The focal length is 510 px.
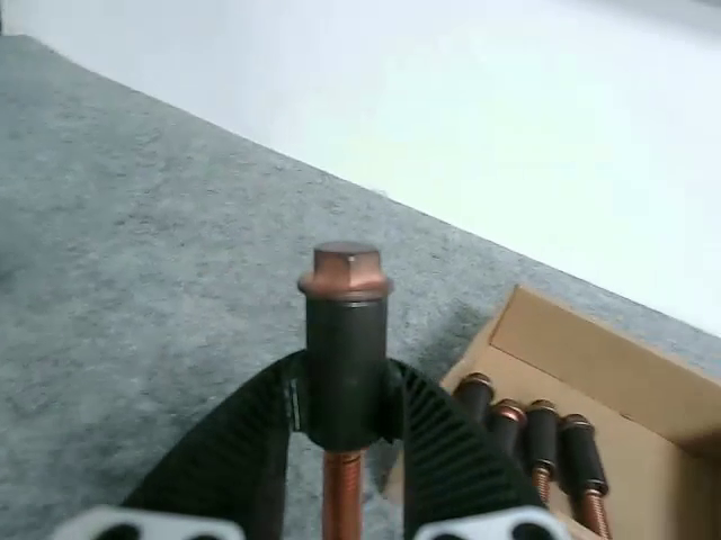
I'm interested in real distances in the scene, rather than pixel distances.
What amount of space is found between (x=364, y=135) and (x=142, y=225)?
0.22 m

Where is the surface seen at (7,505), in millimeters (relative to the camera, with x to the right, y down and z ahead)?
(-139, 89, 190)

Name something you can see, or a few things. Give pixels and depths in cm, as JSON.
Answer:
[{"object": "cardboard box", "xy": [631, 372], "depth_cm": 30.3}]

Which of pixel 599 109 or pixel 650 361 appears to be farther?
pixel 599 109

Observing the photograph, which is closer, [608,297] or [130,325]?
[130,325]

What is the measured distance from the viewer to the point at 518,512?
0.254 ft

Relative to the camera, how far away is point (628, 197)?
16.16 inches

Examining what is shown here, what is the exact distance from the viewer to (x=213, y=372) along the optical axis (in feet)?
0.87

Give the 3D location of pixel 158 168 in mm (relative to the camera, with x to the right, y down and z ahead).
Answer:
(-184, -88, 436)

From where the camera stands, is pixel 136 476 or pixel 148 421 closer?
pixel 136 476

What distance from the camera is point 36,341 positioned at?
0.26 meters

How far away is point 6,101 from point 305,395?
1.699 feet

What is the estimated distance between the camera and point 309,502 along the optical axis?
220mm

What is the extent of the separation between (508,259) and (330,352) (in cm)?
35.9

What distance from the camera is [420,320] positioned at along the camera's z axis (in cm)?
34.7

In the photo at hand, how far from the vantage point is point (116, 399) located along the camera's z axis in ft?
0.79

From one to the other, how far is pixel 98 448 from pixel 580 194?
1.254 feet

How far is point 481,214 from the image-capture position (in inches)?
18.34
